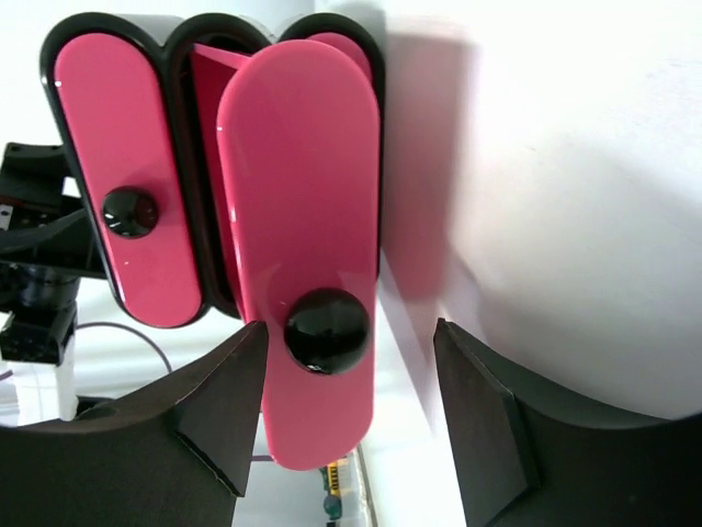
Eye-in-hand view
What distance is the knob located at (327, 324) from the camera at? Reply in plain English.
From the viewpoint of this photo, the knob located at (327, 324) is 14.5 cm away.
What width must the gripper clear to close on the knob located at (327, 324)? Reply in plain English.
Side to side, the width of the knob located at (327, 324) is about 2.9 cm.
